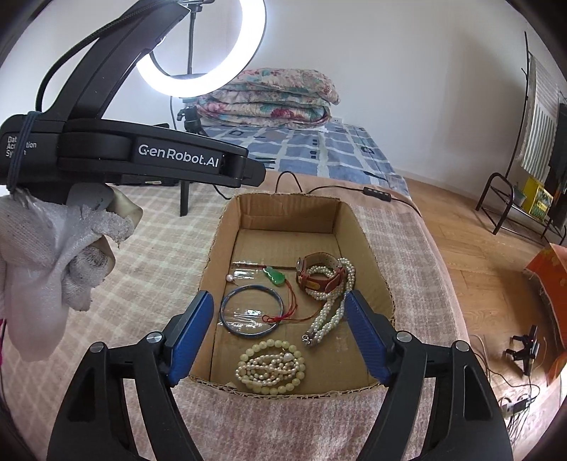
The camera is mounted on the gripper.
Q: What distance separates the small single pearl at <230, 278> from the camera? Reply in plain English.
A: The camera sees the small single pearl at <230, 278> at a depth of 259 millimeters.
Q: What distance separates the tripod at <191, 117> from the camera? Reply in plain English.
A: The camera sees the tripod at <191, 117> at a depth of 330 millimeters.
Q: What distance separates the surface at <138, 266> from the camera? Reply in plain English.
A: The camera sees the surface at <138, 266> at a depth of 271 millimeters.
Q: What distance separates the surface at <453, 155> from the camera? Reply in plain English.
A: The camera sees the surface at <453, 155> at a depth of 1209 millimeters.
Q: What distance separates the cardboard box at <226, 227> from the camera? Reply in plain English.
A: The camera sees the cardboard box at <226, 227> at a depth of 280 millimeters.
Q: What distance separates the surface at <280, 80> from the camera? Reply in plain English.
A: The camera sees the surface at <280, 80> at a depth of 820 millimeters.
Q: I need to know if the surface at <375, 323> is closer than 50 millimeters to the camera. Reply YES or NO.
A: NO
